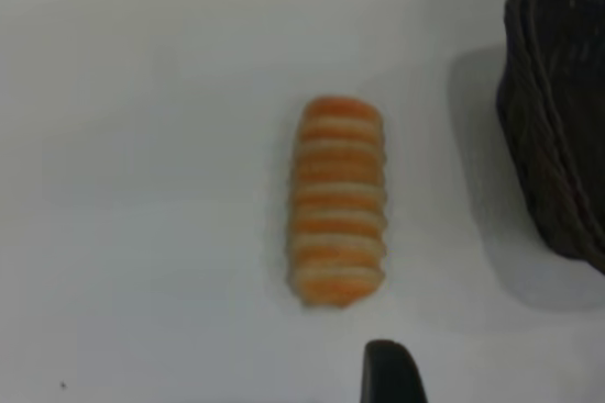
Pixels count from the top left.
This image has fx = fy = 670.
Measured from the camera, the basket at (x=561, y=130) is 409 millimeters away.
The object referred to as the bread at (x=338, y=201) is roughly 147 millimeters long.
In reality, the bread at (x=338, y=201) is 64 millimeters wide.
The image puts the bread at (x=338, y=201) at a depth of 442 millimeters.
